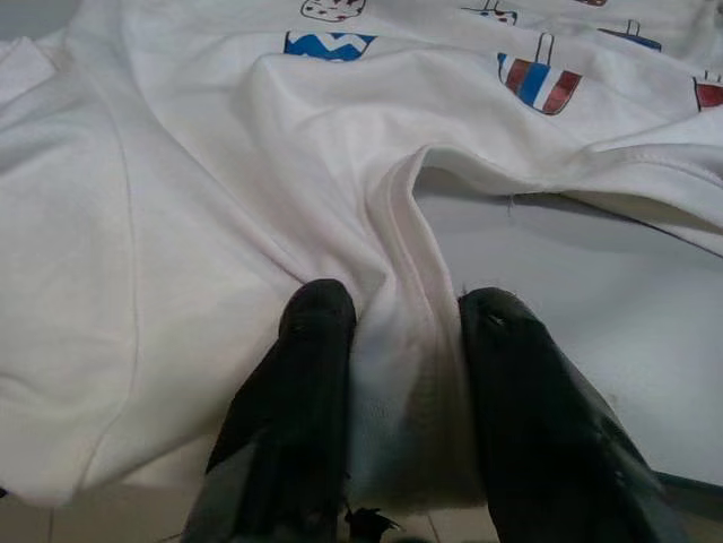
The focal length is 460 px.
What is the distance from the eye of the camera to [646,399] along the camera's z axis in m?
0.09

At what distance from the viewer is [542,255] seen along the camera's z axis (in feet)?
0.41

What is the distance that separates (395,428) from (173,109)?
11.8 cm

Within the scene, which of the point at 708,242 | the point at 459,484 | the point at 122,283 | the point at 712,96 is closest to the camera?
the point at 459,484

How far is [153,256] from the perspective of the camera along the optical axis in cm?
10.4

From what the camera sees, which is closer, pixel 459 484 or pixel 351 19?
pixel 459 484

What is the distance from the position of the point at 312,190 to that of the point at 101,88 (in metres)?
0.08

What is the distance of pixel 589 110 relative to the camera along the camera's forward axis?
0.15m

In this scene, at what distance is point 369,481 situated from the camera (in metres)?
0.08

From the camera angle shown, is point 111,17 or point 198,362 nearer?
point 198,362

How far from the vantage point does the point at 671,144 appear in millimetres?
134

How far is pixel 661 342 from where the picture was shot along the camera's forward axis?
0.341 ft

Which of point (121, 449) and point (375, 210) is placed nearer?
point (121, 449)

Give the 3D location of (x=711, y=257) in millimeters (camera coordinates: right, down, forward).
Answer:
(96, -4, 124)

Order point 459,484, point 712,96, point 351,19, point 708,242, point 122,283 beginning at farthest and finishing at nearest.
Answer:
point 351,19 → point 712,96 → point 708,242 → point 122,283 → point 459,484

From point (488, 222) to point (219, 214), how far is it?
0.07 m

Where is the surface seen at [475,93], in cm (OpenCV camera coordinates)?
(3.5, -5.5, 14.0)

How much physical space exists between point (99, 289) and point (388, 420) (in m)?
0.07

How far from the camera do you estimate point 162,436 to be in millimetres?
90

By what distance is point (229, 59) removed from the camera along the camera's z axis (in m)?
0.16

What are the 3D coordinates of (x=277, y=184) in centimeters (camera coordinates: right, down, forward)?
(-2.2, -2.3, 11.7)

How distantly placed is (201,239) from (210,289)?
0.01 m

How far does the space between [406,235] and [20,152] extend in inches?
3.62
